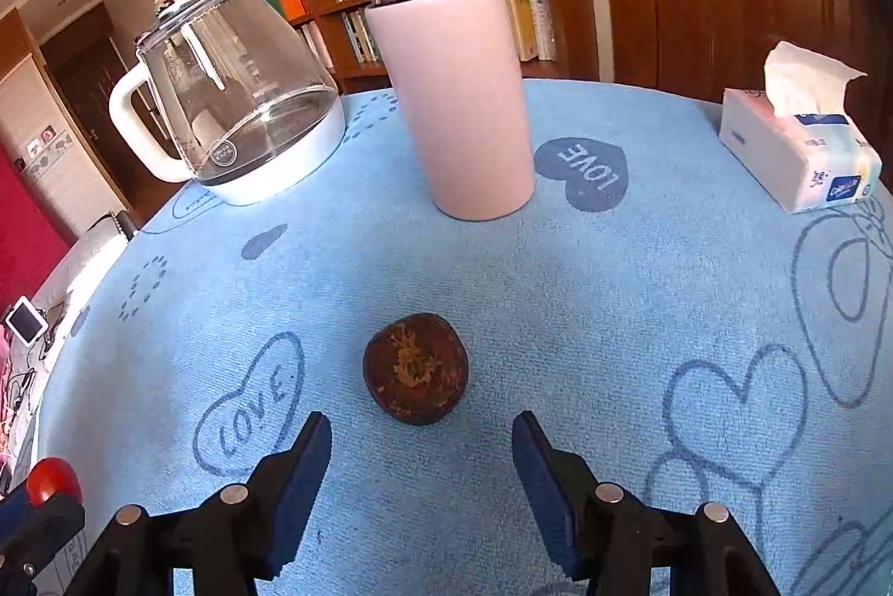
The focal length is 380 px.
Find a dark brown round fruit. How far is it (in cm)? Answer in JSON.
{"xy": [416, 368], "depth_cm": 13.9}
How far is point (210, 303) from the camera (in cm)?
22.7
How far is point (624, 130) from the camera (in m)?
0.222
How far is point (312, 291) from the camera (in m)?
0.205
